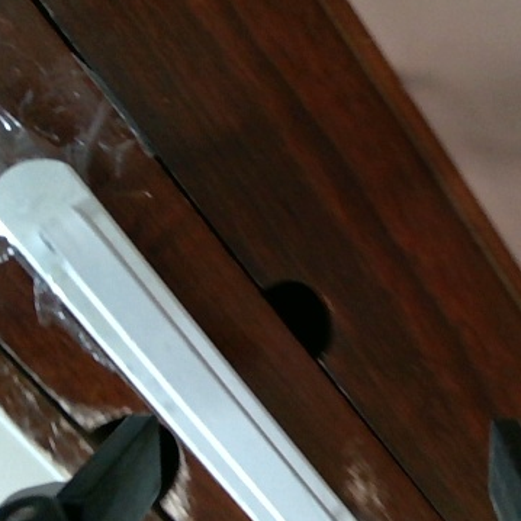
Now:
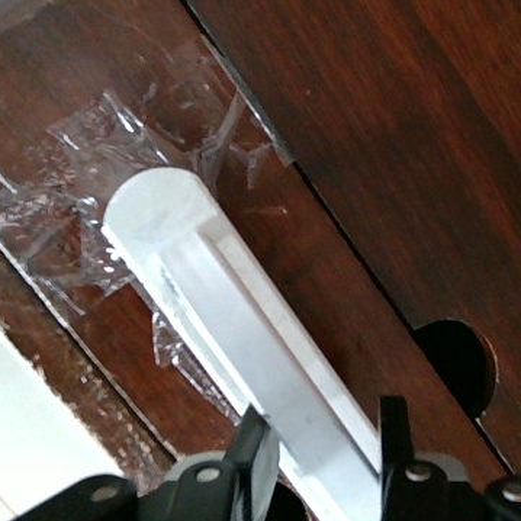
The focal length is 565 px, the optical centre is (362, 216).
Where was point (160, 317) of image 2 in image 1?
[40, 282]
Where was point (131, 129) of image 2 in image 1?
[10, 129]
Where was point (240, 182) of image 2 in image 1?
[109, 171]
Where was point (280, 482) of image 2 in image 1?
[154, 417]
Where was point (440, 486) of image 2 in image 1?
on the gripper
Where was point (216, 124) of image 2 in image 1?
[87, 124]
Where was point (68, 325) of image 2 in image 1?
out of view
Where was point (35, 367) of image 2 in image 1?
out of view
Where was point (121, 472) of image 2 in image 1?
[9, 416]
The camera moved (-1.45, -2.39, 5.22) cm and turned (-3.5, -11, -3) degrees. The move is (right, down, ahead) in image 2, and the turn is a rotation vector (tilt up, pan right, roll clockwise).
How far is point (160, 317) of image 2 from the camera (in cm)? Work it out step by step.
Match in image 1: (40, 282)
Lens distortion: small
With the camera's turn undone = (40, 282) rotated by (3.5, 11, 3) degrees = (170, 230)
Disparity in y = 230 - 317 = -87 px
Pixels from centre = 230 - 216 = 14 px
Depth = (focal length * move down - pixels from centre * move ahead) / disparity = (565 * (-2.39) - 14 * 5.22) / (-87) = (-1350.35 - 73.08) / (-87) = -1423.43 / (-87) = 16.4 cm
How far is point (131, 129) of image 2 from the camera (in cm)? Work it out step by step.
Match in image 1: (10, 129)
Lens distortion: small
With the camera's turn undone = (10, 129) rotated by (3.5, 11, 3) degrees = (148, 89)
Disparity in y = 89 - 129 = -40 px
Pixels from centre = 89 - 216 = -127 px
Depth = (focal length * move down - pixels from centre * move ahead) / disparity = (565 * (-2.39) - (-127) * 5.22) / (-40) = (-1350.35 - (-662.94)) / (-40) = -687.41 / (-40) = 17.2 cm
